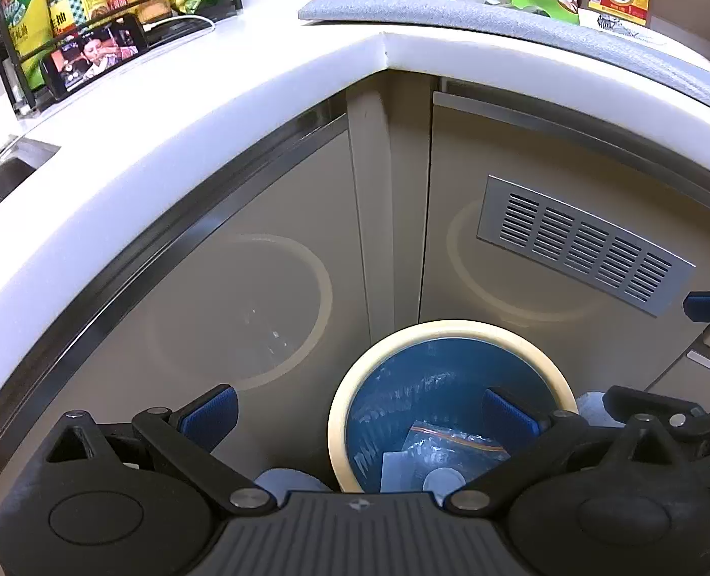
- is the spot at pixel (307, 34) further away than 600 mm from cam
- no
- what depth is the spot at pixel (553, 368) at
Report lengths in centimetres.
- 41.2 cm
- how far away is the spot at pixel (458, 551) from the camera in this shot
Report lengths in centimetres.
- 4.5 cm
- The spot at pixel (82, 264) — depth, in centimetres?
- 14.1 cm
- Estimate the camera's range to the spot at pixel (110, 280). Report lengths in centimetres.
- 16.9 cm
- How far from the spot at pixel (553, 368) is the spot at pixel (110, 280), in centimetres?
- 45.6 cm
